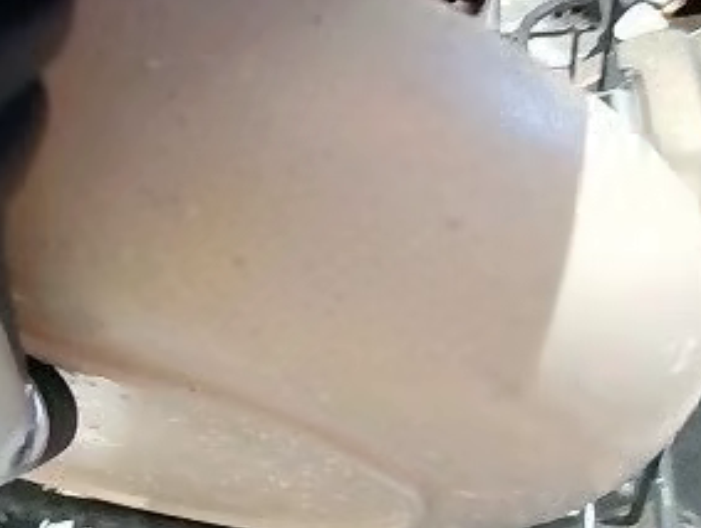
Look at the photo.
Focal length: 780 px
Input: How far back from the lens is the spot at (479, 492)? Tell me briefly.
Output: About 11.1 cm.
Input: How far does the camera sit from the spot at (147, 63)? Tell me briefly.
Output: Maybe 7.9 cm.
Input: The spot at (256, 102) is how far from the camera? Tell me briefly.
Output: The depth is 8.1 cm.
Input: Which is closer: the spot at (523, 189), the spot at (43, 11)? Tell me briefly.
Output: Looks like the spot at (43, 11).
